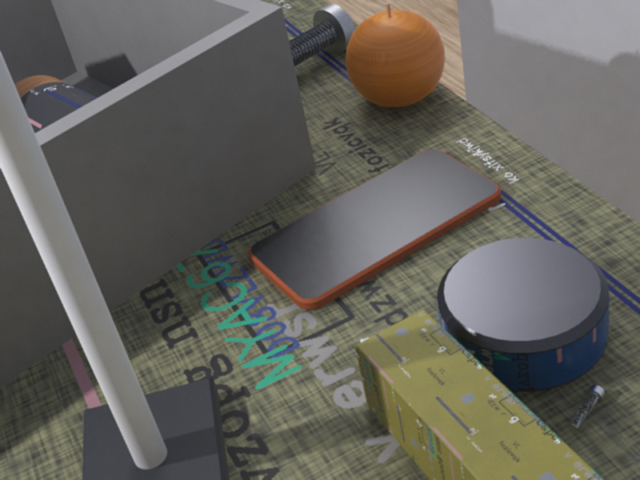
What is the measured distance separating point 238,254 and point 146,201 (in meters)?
0.07

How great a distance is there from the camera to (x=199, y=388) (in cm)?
50.1

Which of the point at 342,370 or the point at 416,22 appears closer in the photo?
the point at 342,370

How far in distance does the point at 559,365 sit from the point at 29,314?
0.29 metres

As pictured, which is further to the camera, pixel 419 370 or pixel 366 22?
pixel 366 22

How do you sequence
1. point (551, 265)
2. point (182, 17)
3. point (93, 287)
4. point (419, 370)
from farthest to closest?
point (182, 17), point (551, 265), point (419, 370), point (93, 287)

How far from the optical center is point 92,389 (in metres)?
0.54

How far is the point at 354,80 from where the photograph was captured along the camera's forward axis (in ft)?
2.26

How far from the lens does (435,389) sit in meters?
0.43

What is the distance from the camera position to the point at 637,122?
888mm

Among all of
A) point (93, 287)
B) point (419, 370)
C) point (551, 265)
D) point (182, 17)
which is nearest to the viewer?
point (93, 287)

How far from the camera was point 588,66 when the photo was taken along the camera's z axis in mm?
920

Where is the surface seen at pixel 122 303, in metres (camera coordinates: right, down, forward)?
(-0.120, 0.038, 0.589)

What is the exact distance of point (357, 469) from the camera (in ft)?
1.52

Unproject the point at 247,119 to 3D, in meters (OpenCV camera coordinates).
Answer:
(-0.045, -0.075, 0.607)

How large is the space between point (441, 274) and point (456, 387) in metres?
0.14

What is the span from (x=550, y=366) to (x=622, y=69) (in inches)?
19.27

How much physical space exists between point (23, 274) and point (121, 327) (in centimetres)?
6.8

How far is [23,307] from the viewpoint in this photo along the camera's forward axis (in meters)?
0.54

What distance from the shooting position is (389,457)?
0.47 metres

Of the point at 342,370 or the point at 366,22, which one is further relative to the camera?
the point at 366,22

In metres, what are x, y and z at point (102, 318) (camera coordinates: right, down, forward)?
(-0.091, 0.033, 0.409)

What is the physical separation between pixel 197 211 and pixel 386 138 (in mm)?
153
